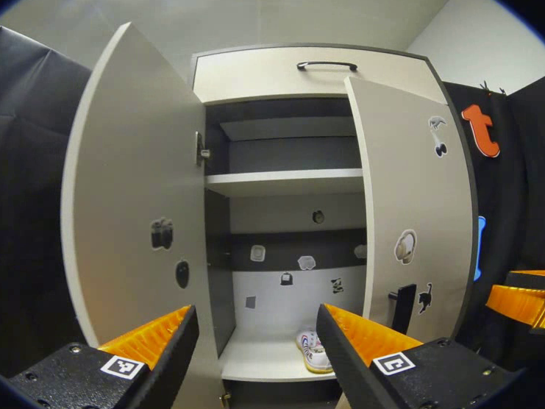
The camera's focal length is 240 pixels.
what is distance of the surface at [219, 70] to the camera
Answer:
That's 379 millimeters.
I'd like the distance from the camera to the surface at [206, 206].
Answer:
Estimated at 423 millimeters.
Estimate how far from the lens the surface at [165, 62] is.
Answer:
That's 225 millimeters.
